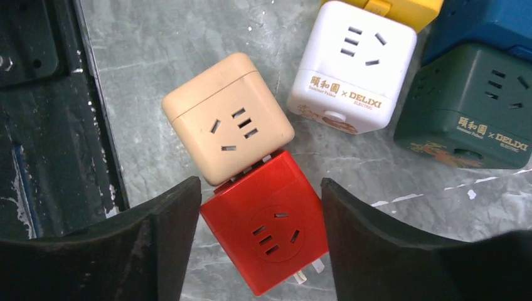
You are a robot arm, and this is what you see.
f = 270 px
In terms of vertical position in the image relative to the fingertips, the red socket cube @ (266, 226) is further down.
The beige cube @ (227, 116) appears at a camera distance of 145 millimetres.
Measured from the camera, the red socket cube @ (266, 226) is 146 millimetres away.
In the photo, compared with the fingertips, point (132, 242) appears lower.
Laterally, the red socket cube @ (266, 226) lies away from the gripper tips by 4 millimetres right.
